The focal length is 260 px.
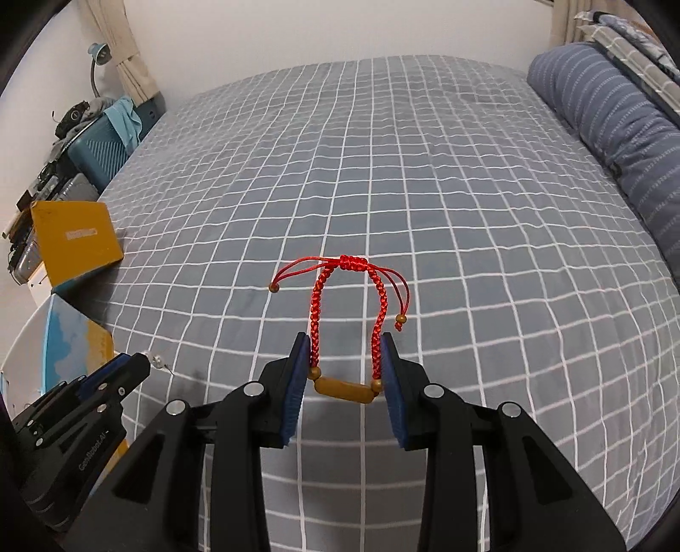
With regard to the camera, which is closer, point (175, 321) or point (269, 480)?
point (269, 480)

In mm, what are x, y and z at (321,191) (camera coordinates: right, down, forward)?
(-36, -123, 362)

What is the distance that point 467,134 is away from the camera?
0.430 meters

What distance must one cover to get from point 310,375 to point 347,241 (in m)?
0.199

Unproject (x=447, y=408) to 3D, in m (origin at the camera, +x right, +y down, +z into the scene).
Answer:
(0.028, 0.037, 0.064)

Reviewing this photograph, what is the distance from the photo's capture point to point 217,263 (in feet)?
0.989

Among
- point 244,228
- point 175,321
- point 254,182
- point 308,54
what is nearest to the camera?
point 175,321

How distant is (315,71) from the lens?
67.8cm

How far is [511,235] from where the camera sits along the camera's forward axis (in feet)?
0.896

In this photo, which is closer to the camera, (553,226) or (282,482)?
(282,482)

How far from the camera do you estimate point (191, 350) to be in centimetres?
23.4

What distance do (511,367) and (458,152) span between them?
0.372 meters

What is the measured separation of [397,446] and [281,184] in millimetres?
377

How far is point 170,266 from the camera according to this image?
31.2cm

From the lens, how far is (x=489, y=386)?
18.1 centimetres

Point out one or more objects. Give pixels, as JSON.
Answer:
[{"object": "red bracelet", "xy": [349, 322]}]

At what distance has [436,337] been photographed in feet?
0.709

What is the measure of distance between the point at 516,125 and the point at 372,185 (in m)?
0.449
